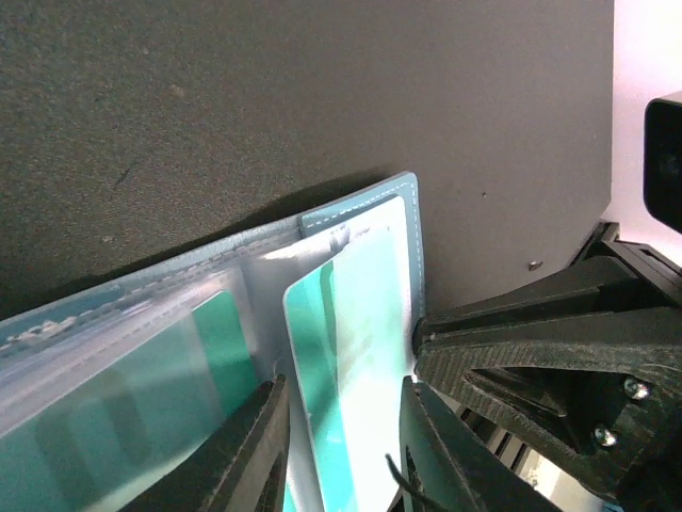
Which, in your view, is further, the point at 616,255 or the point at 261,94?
the point at 616,255

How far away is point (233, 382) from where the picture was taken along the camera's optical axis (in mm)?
84

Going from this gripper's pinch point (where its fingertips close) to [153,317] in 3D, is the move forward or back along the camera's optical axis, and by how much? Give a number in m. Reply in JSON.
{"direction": "back", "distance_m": 0.025}

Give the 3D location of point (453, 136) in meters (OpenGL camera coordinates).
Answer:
(0.047, 0.052, -0.178)

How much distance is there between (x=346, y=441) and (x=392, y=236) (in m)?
0.061

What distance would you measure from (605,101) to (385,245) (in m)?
0.459

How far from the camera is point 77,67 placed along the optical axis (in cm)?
7.0

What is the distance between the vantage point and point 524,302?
0.142 m

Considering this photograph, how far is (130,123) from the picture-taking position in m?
0.077

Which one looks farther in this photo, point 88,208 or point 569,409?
point 569,409

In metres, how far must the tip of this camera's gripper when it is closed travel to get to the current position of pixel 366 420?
0.032

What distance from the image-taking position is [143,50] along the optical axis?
7.8 centimetres

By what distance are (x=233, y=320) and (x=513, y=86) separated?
21.5 cm

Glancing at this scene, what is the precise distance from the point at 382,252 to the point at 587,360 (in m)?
0.067

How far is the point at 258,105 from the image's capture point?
3.89 inches

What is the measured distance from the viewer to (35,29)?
0.065 meters

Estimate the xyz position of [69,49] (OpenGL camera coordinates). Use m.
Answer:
(-0.045, 0.035, -0.069)

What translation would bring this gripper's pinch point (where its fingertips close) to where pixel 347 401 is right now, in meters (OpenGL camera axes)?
(0.001, -0.006, -0.018)

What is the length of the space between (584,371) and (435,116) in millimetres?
107

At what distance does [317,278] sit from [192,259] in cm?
2.9

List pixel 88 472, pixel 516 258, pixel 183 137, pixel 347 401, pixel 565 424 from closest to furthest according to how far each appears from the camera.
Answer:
pixel 88 472 < pixel 183 137 < pixel 347 401 < pixel 565 424 < pixel 516 258

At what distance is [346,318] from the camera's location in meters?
0.112

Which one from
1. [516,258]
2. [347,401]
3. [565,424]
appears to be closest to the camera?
[347,401]

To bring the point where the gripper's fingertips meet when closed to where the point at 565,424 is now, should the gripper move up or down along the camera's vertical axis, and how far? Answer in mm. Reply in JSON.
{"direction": "down", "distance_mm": 24}

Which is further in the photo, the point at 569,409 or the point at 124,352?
the point at 569,409

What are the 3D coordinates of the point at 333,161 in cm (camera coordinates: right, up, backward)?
(-0.3, 2.8, -12.0)

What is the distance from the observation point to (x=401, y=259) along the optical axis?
135 mm
